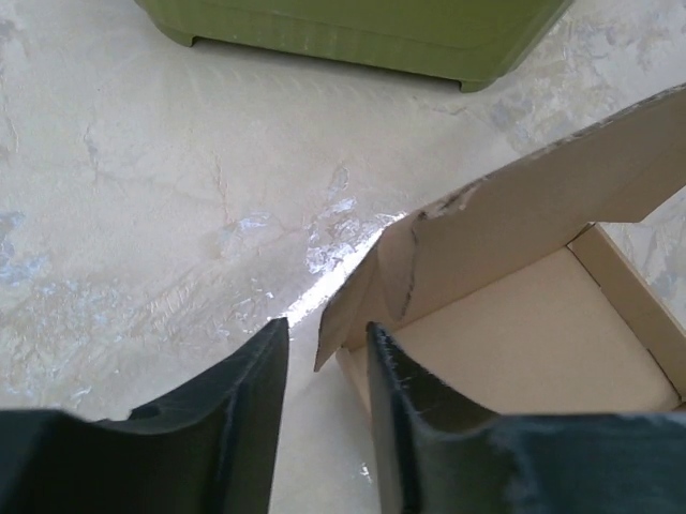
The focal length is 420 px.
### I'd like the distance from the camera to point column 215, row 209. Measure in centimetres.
31.3

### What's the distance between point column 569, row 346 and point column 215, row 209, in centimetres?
27.6

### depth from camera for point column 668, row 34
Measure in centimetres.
44.2

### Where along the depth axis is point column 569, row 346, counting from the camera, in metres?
0.295

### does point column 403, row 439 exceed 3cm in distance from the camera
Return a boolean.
true

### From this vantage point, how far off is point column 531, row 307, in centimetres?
29.8

